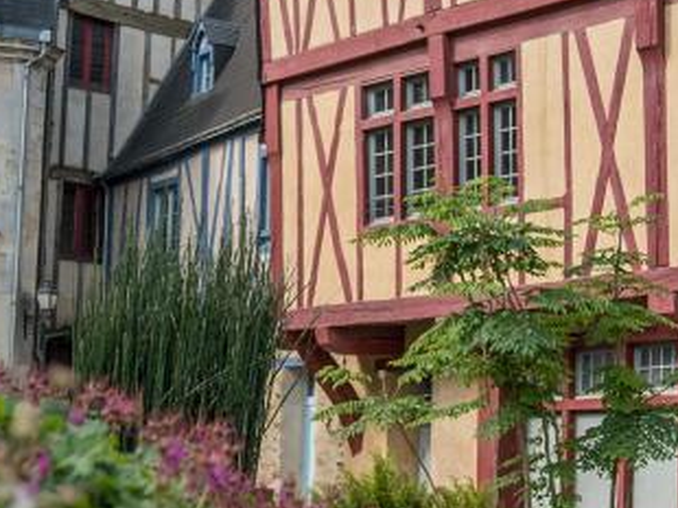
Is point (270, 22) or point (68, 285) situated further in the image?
point (68, 285)

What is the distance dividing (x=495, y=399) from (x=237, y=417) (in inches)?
79.6

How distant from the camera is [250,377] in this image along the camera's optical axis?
1327cm

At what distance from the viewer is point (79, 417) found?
3607 mm

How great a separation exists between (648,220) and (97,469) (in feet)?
25.6

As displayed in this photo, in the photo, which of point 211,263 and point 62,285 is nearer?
point 211,263

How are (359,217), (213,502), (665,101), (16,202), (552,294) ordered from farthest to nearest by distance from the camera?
1. (16,202)
2. (359,217)
3. (665,101)
4. (552,294)
5. (213,502)

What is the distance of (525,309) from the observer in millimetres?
10765

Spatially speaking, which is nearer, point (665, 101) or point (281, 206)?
point (665, 101)

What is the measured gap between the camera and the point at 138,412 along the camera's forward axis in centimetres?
388

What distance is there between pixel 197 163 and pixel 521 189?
22.7 ft

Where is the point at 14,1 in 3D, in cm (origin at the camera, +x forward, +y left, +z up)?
(2101, 385, 300)

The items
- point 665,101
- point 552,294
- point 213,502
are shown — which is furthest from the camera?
point 665,101

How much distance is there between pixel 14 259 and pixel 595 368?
27.5ft

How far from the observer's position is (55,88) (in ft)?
71.5

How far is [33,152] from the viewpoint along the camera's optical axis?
20327 mm

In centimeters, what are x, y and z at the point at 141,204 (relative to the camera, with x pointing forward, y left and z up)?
(2135, 238, 60)

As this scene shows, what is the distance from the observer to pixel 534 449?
13958mm

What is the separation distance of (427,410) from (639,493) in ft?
9.38

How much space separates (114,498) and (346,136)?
12.5 metres

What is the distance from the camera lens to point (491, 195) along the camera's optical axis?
36.4 ft

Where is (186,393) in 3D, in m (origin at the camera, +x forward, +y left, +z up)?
(12.96, 1.11, -1.01)

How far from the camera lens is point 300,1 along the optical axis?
16173 mm
